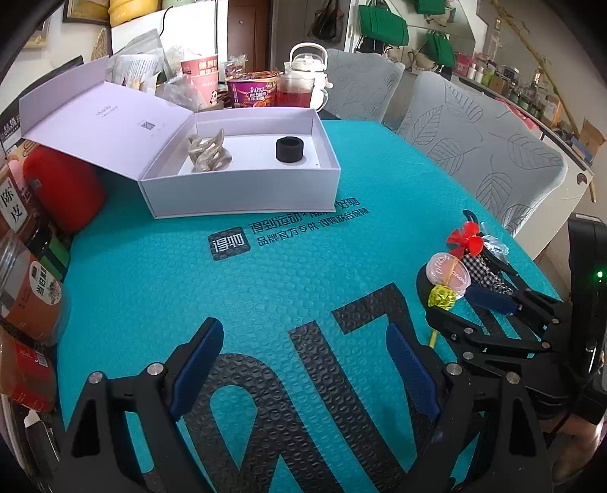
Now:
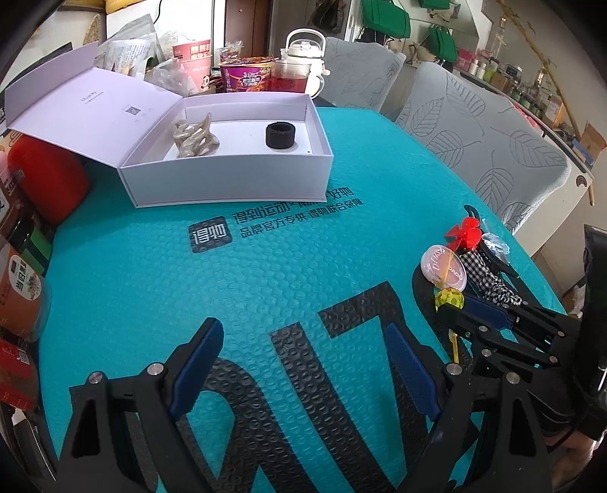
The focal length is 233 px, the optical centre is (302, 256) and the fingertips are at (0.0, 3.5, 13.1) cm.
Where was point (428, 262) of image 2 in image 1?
[432, 268]
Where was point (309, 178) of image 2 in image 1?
[318, 190]
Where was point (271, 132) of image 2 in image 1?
[281, 147]
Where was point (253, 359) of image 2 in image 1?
[274, 355]
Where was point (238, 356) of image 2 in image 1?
[259, 353]
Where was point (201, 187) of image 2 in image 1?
[218, 199]
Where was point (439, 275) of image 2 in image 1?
[442, 278]
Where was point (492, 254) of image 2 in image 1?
[491, 255]
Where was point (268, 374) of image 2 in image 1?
[288, 368]
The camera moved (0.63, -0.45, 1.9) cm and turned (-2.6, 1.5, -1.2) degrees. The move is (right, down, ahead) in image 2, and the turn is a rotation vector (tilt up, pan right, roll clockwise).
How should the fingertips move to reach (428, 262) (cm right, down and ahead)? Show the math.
In image 1: (432, 268)
Lens distortion: too large to triangulate
Depth ~ 19.6 cm
Right of the camera ~ 11.8 cm
Down from the camera ~ 0.6 cm
Offset = (right, down, depth) - fingertips = (11.8, 0.6, 19.6) - (0.0, 3.5, 13.1) = (11.8, -2.9, 6.5) cm
Between the fingers? no
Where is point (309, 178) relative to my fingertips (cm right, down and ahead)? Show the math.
In image 1: (318, 190)
Lens distortion: small
Without the rotation = (318, 190) rotated by (2.6, -1.5, 1.2) degrees = (314, 179)
Parallax in x = 314 - 309 = 5 px, too small to triangulate
Depth ~ 21.9 cm
Right of the camera ~ 0.7 cm
Down from the camera ~ -7.6 cm
Offset = (right, down, depth) - fingertips = (0.7, -7.6, 21.9) - (0.0, 3.5, 13.1) = (0.7, -11.1, 8.8) cm
Between the fingers? no
